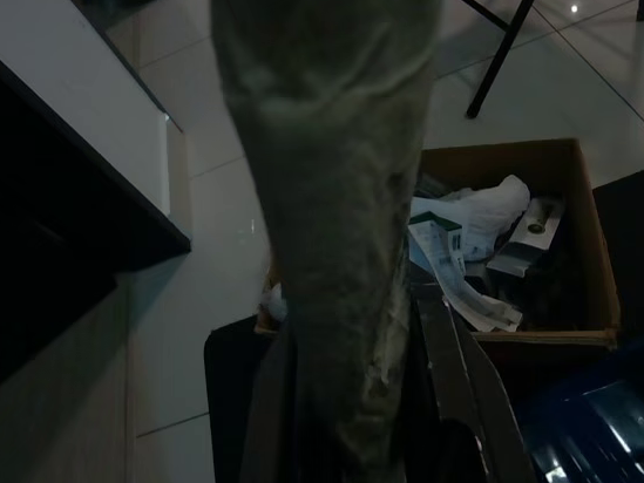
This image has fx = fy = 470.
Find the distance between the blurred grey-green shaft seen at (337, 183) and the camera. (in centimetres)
5 cm
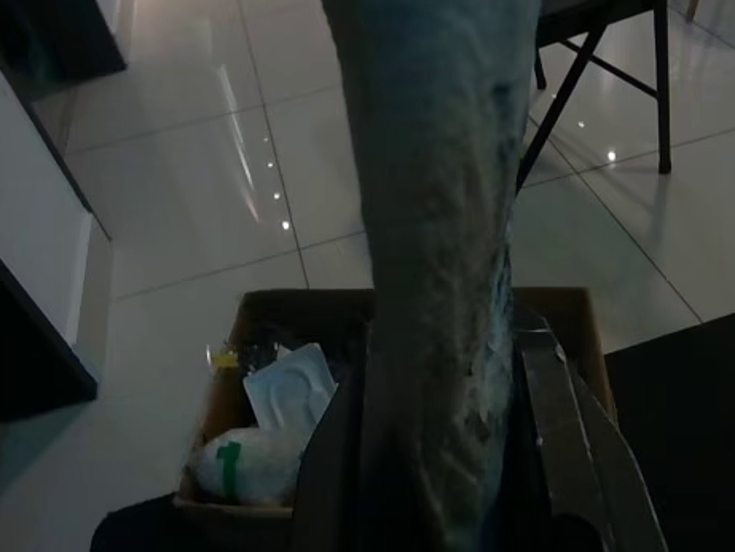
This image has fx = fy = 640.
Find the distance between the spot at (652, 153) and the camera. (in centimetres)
112 cm
